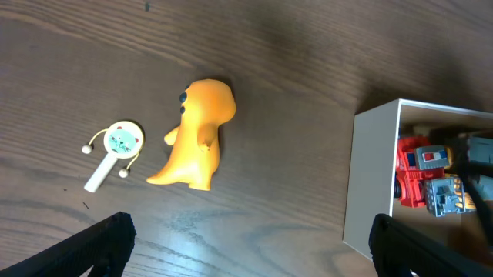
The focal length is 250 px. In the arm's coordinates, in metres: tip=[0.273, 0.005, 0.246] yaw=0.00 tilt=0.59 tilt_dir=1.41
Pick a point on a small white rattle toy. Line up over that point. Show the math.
Small white rattle toy: pixel (124, 135)
Going straight down, the gripper lands at: (228, 186)
Error right in the image ≈ -0.141 m
Error up in the image ≈ 0.066 m
Image right, in the arm's axes = (cos(yaw), sin(yaw)) = (cos(0.00), sin(0.00)) = (1.000, 0.000)
Image up, in the arm's axes = (-sin(yaw), cos(yaw)) = (0.000, 1.000)
Move = error right * image right + error up * image up = -0.141 * (1.000, 0.000) + 0.066 * (0.000, 1.000) = (-0.141, 0.066) m
Target = tip + move = (0.273, 0.005) + (-0.141, 0.066) = (0.132, 0.071) m
Length of the move = sqrt((-0.141)^2 + 0.066^2) = 0.156 m
Already lined up (within 0.02 m)? 0.156 >= 0.02, so no
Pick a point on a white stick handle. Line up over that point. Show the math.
White stick handle: pixel (108, 161)
Going straight down, the gripper lands at: (228, 186)
Error right in the image ≈ -0.158 m
Error up in the image ≈ 0.031 m
Image right, in the arm's axes = (cos(yaw), sin(yaw)) = (cos(0.00), sin(0.00)) = (1.000, 0.000)
Image up, in the arm's axes = (-sin(yaw), cos(yaw)) = (0.000, 1.000)
Move = error right * image right + error up * image up = -0.158 * (1.000, 0.000) + 0.031 * (0.000, 1.000) = (-0.158, 0.031) m
Target = tip + move = (0.273, 0.005) + (-0.158, 0.031) = (0.115, 0.036) m
Length of the move = sqrt((-0.158)^2 + 0.031^2) = 0.161 m
Already lined up (within 0.02 m)? 0.161 >= 0.02, so no
